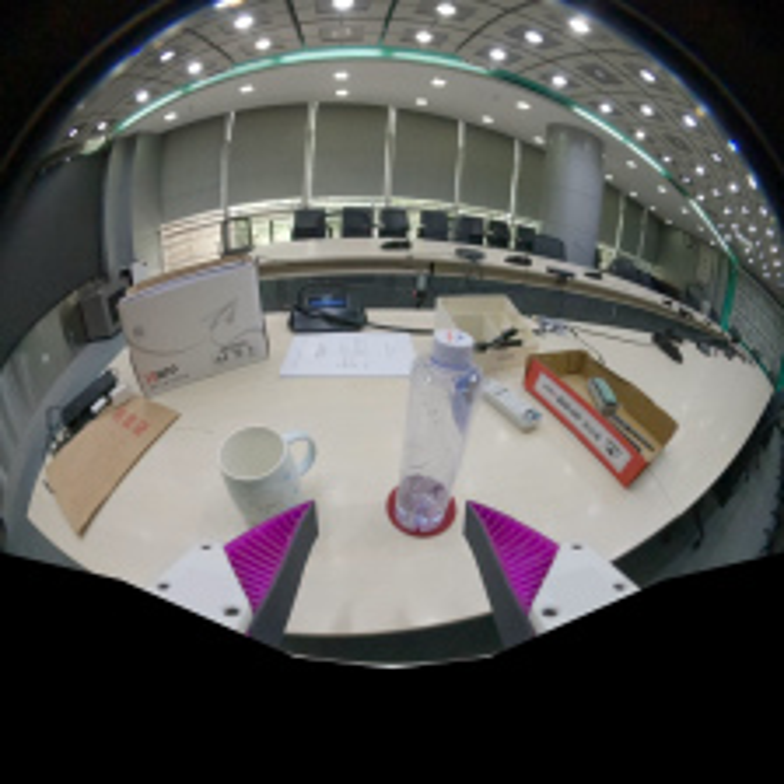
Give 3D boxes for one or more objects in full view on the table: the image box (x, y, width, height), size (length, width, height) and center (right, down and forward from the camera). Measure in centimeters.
1. white mug: [217, 427, 98, 98], [11.2, 9.3, 10.1], [-14.2, 10.4, 33.1] cm

